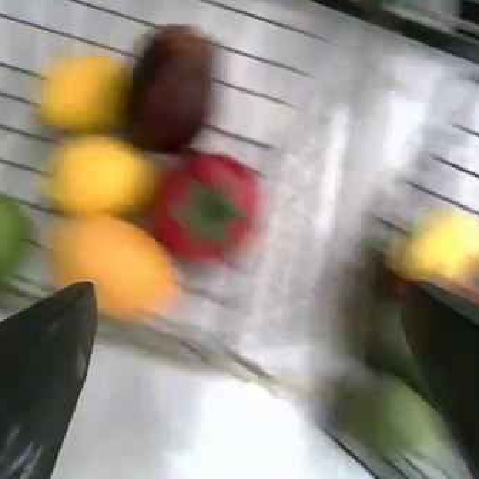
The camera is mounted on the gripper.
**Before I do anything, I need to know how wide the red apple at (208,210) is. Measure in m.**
0.06 metres

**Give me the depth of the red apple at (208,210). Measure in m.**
0.26 metres

